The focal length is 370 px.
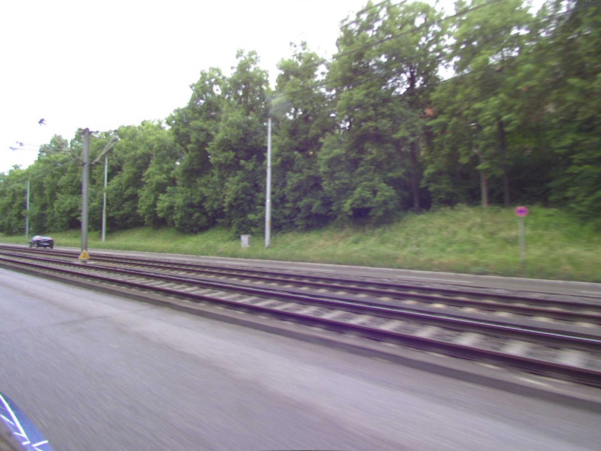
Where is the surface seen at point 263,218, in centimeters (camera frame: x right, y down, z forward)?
(-305, -56, 3075)

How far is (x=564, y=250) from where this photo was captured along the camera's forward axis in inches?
625

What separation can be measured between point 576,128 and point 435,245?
8638mm

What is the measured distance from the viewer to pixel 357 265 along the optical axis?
2122 cm

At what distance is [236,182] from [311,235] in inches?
355

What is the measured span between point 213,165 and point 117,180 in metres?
18.4

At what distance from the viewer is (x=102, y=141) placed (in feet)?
178

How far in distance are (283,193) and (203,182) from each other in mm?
10037

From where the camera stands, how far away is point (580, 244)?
16375 millimetres

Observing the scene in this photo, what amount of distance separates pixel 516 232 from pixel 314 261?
36.8ft

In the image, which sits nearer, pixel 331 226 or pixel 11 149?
pixel 11 149

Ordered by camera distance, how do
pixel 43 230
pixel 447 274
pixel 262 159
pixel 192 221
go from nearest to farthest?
pixel 447 274, pixel 262 159, pixel 192 221, pixel 43 230

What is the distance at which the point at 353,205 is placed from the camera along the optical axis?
79.3 feet

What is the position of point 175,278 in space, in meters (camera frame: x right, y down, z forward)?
(-4.44, 1.84, 13.48)

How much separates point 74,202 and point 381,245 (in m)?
54.4

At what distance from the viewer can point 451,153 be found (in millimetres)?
23996

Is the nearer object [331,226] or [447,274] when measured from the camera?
[447,274]

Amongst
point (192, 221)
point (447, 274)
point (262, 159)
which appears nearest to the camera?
point (447, 274)

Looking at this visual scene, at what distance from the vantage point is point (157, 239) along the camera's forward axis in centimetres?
4022

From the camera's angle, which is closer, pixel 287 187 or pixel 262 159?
pixel 287 187

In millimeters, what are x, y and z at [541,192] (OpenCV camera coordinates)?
(17507, -2294, 26890)

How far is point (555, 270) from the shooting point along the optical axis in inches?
600

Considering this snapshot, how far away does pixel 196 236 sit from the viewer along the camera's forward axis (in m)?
36.5
